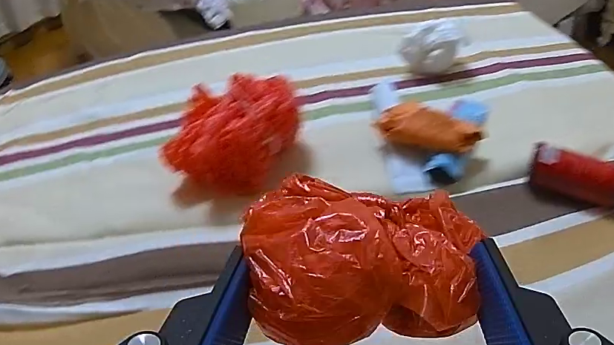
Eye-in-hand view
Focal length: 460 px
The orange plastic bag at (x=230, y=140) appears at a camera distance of 219 mm.
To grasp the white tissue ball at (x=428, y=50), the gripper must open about 47 mm.
